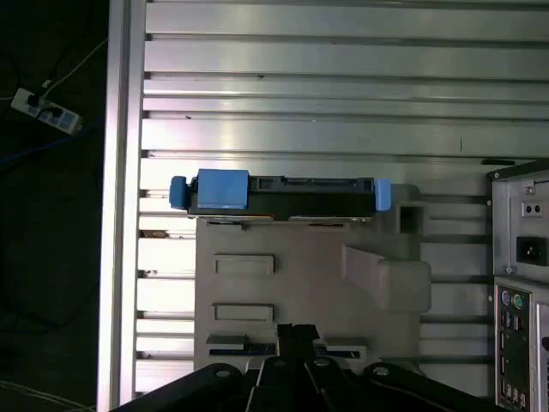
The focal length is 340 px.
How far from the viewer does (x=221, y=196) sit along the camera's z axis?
0.587 feet

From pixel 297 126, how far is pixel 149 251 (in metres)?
0.192

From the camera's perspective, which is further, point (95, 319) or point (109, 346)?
point (95, 319)

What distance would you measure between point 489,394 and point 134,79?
1.549 feet

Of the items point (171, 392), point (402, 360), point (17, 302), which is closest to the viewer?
point (171, 392)

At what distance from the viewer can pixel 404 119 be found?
0.341m

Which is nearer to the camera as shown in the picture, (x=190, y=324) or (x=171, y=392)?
(x=171, y=392)

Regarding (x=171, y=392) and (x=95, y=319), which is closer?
(x=171, y=392)

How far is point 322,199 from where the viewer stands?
0.600 feet

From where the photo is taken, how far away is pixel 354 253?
29.6cm

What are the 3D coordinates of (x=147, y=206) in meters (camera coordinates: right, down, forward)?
(-0.124, -0.003, 0.338)

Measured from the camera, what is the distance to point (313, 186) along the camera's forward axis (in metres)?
0.184

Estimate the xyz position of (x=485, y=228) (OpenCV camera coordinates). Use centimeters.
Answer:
(21.2, 1.9, 33.7)

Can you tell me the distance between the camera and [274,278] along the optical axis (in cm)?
32.6

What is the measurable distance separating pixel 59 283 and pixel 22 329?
19.6 centimetres

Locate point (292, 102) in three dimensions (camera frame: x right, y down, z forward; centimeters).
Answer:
(2.1, -10.8, 34.2)

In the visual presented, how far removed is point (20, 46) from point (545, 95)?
1489 mm

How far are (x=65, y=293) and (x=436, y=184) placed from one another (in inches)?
48.24

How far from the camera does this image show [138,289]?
0.335m

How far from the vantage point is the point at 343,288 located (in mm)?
327

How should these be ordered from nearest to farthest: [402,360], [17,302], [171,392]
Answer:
[171,392] < [402,360] < [17,302]

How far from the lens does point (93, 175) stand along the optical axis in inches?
45.61

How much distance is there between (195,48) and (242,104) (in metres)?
0.075
